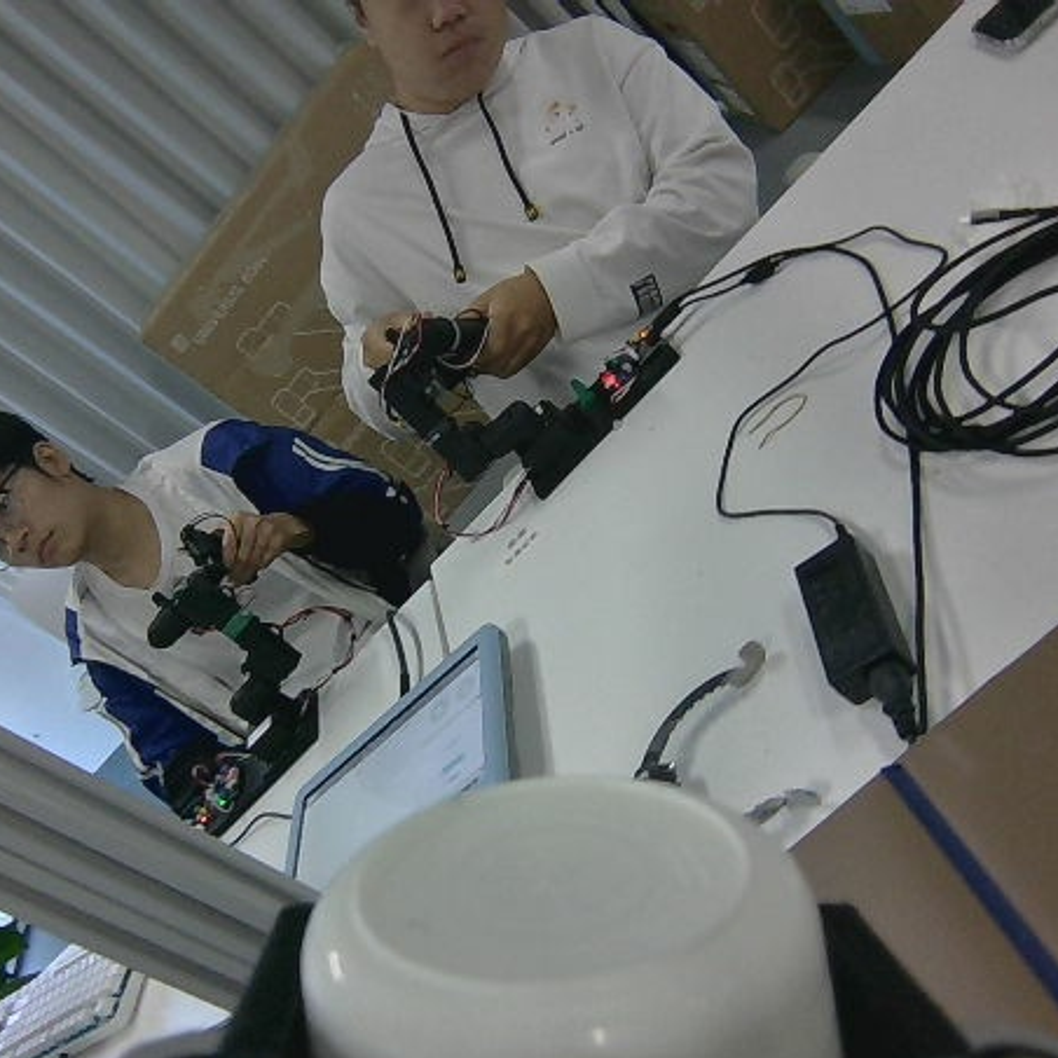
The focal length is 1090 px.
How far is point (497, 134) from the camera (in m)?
1.328
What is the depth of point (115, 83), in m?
2.913
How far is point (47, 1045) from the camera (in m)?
1.206
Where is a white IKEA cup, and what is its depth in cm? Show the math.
Pixel: (551, 949)
Opposite edges: (303, 950), (822, 950)
Span in the image = 822 − 303 = 519 px
Physical span ≈ 5.6 cm
Depth = focal length × physical span ÷ span in the image = 1090 × 5.6 ÷ 519 = 11.8 cm
